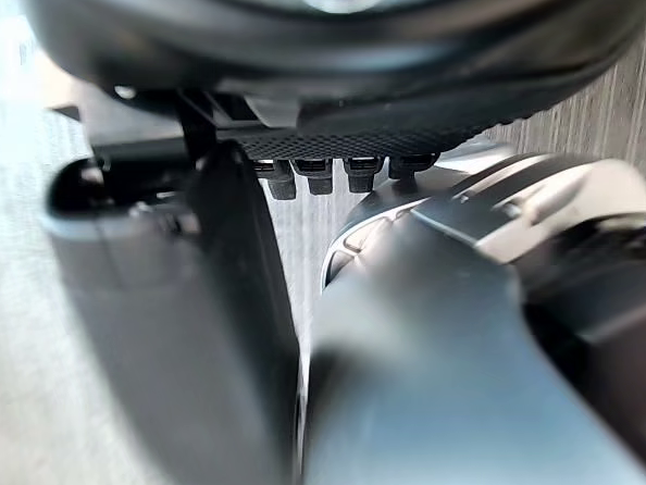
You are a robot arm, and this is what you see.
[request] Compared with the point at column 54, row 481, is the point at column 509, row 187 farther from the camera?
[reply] No.
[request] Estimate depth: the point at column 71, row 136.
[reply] 714 mm.
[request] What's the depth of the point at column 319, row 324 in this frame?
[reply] 95 mm.
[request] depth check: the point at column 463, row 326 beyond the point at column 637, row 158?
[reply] No.
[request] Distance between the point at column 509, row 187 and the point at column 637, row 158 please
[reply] 644 mm.
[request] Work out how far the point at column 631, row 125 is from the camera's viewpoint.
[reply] 522 mm.
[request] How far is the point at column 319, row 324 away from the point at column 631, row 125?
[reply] 699 mm.
